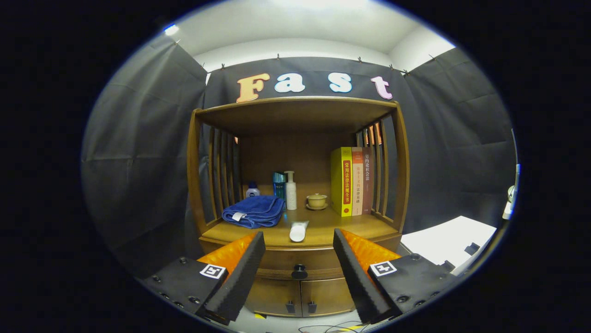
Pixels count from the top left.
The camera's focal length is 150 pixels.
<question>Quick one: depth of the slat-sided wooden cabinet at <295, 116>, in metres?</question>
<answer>approx. 0.448 metres</answer>
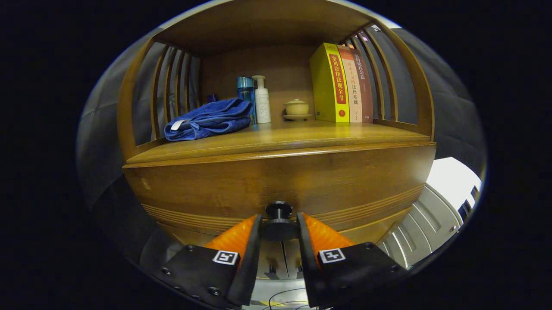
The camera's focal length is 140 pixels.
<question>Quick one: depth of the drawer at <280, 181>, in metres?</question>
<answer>approx. 0.133 metres</answer>
